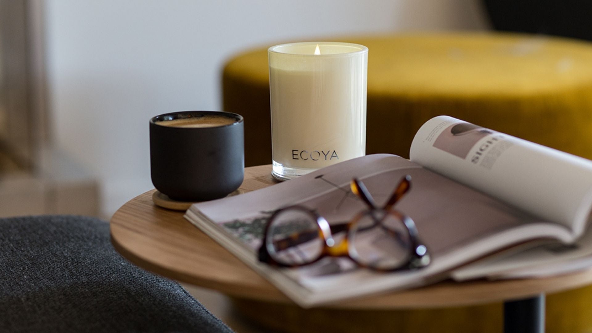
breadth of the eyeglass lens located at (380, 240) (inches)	1.9
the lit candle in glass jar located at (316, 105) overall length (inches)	5.1
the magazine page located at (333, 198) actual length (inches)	11.9
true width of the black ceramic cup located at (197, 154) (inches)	3.3
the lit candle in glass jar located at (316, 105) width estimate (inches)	3.6
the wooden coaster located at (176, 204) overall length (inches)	3.3
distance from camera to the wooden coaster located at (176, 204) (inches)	39.0
